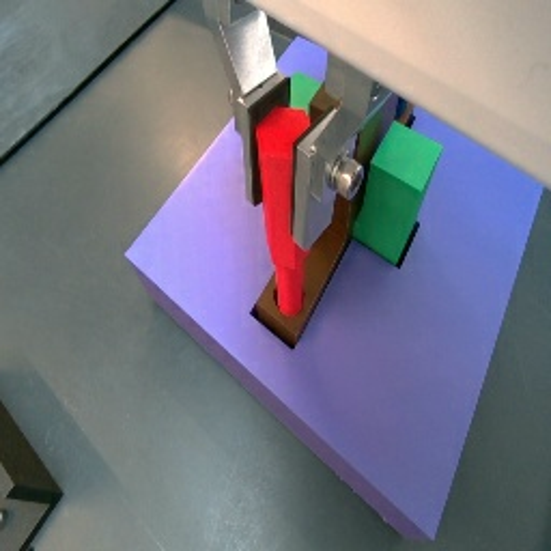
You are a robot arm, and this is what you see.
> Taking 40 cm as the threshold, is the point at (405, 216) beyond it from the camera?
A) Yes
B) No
B)
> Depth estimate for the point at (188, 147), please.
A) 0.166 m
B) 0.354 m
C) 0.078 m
B)
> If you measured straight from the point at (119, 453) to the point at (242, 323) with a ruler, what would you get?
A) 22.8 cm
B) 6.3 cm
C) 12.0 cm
C)
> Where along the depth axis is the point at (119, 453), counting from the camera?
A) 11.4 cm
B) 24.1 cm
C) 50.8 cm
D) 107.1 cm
B)
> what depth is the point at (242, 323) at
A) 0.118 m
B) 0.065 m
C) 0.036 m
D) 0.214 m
D)
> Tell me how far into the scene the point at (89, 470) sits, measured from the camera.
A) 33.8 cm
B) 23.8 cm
B)
